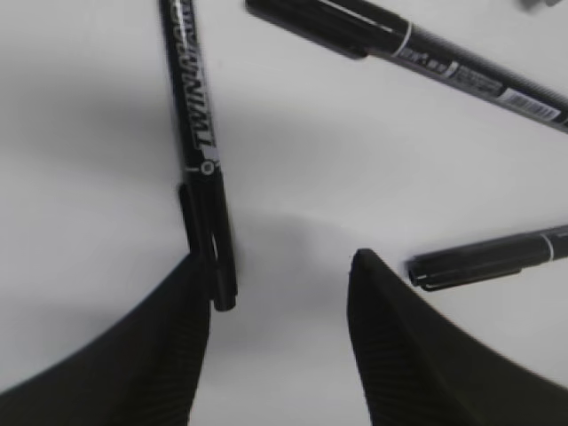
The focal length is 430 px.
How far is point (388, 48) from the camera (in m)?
0.123
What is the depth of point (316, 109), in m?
0.133
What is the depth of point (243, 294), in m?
0.152
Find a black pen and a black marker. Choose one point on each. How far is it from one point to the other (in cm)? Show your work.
Black pen: pixel (201, 191), depth ≈ 12.9 cm
Black marker: pixel (492, 259), depth ≈ 15.0 cm
Gap in the image plane ≈ 9.8 cm
Depth gap = 15.0 - 12.9 = 2.1 cm
Total distance = sqrt(gap in the image plane^2 + depth gap^2) = sqrt(9.8^2 + 2.1^2) = 10.0 cm
